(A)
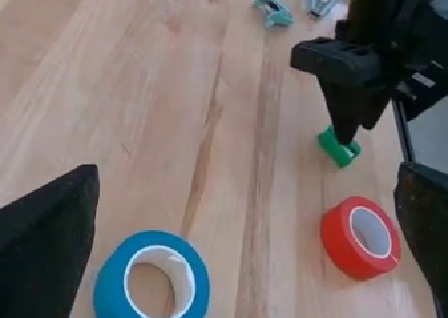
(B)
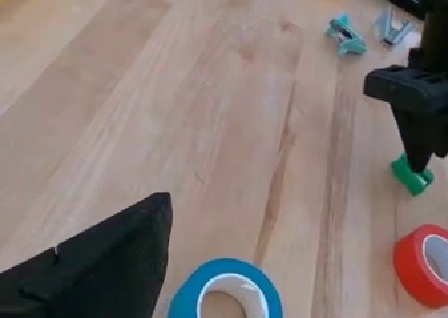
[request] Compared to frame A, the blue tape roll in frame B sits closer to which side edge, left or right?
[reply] Right.
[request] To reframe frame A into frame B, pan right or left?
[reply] Left.
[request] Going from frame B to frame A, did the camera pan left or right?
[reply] Right.
